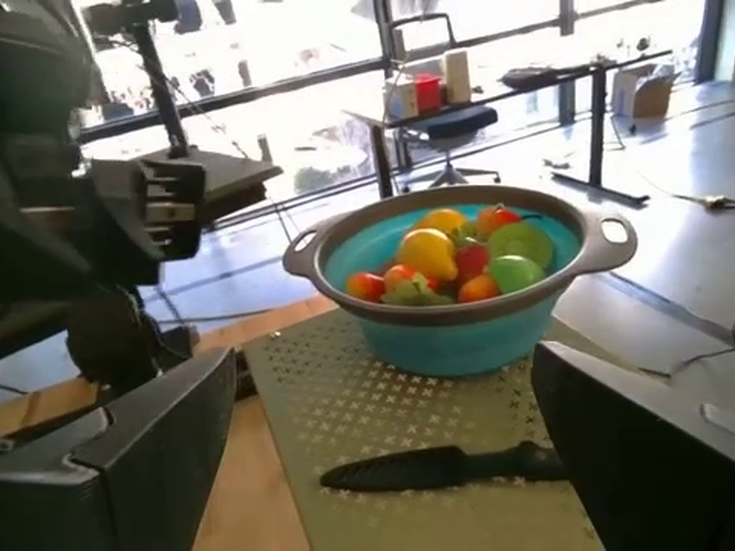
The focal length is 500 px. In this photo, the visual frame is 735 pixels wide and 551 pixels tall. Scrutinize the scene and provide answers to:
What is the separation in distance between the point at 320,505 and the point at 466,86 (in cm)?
219.8

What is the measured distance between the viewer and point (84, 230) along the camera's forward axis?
0.741 feet

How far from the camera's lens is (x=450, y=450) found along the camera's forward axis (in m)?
0.285

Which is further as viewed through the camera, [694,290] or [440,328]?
[694,290]

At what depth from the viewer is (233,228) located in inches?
141.75

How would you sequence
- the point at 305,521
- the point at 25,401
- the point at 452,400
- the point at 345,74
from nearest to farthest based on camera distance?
the point at 305,521
the point at 452,400
the point at 25,401
the point at 345,74

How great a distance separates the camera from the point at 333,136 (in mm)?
3576

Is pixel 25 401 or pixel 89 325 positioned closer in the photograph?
pixel 89 325

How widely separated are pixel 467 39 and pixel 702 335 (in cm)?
265.5

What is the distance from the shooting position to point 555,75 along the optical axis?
7.835ft

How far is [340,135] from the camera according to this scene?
3.586 metres

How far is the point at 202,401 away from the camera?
0.083 meters

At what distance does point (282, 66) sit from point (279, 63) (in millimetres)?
28

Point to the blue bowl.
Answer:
[460, 291]

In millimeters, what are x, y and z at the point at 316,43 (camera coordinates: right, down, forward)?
(-351, -1574, 3335)

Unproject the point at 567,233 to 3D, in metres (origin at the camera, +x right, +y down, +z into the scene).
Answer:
(0.144, -0.030, 0.363)

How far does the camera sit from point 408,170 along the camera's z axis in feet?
11.637

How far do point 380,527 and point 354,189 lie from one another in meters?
3.477

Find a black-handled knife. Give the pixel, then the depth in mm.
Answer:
[452, 462], 279 mm
